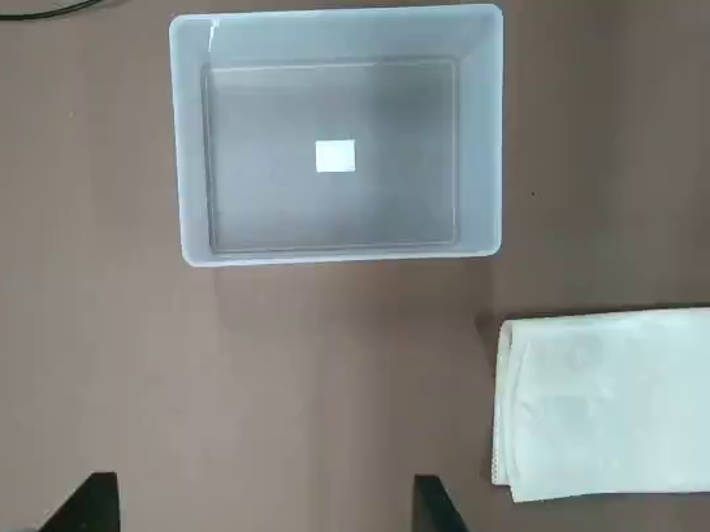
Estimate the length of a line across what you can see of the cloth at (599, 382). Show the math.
Actual size ≈ 22.5 cm
Endpoints: (596, 315), (606, 492)
Apparent size = √((606 − 596)² + (492 − 315)²) = 177 px
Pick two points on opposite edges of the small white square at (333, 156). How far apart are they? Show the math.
Actual size ≈ 4.5 cm
Endpoints: (316, 156), (354, 156)
Apparent size = 354 − 316 = 38 px
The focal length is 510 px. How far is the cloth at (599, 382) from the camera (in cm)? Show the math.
Depth = focal length × actual size / apparent size = 510 × 22.5 / 177 = 64.8 cm
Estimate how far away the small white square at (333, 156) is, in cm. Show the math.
Depth = focal length × actual size / apparent size = 510 × 4.5 / 38 = 60.4 cm
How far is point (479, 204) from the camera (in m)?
0.548
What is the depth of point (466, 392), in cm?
62.7
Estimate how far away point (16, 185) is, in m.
0.598
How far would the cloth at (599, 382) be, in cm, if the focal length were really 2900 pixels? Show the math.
Depth = focal length × actual size / apparent size = 2900 × 22.5 / 177 = 368.6 cm
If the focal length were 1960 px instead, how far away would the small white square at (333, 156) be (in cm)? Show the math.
Depth = focal length × actual size / apparent size = 1960 × 4.5 / 38 = 232.1 cm
